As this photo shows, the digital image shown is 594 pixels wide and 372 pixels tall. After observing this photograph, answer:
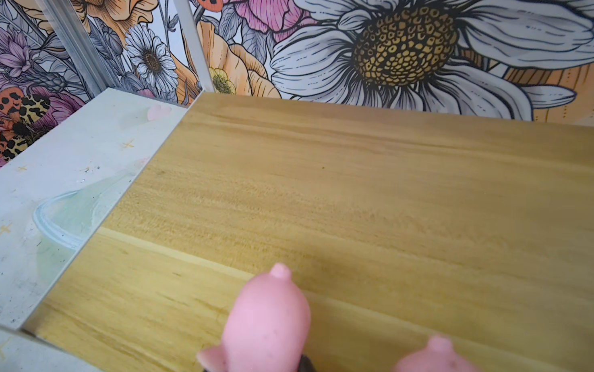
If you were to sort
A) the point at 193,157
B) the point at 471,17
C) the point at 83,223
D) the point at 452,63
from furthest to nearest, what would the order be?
the point at 83,223 → the point at 452,63 → the point at 471,17 → the point at 193,157

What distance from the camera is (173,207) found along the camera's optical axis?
0.155 meters

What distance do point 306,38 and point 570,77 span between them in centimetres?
26.0

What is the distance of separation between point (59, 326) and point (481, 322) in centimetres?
18.7

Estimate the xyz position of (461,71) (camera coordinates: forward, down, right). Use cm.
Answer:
(32.6, -10.9, 16.8)

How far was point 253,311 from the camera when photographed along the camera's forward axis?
8.1 cm

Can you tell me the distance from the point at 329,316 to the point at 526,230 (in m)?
0.101

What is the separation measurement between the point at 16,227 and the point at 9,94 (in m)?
0.288

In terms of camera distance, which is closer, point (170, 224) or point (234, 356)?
point (234, 356)

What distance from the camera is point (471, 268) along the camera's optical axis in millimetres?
129

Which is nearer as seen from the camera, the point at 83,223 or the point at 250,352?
the point at 250,352

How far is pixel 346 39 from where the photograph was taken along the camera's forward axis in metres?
0.353

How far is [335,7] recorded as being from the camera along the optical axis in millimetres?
337

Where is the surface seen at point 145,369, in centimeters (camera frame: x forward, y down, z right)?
(9.9, 7.2, -6.4)

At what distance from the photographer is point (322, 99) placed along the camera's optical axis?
16.42 inches

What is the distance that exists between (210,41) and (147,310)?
42.5 cm

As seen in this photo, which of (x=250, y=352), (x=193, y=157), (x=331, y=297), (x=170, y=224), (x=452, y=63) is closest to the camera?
(x=250, y=352)

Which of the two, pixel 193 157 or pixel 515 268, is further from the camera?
pixel 193 157

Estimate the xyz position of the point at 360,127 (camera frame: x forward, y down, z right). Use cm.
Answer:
(19.5, -3.5, 4.1)

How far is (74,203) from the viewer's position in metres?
0.374

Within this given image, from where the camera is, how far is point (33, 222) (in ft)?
1.157

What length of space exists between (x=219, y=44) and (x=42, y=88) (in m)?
0.414

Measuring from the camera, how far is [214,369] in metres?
0.074
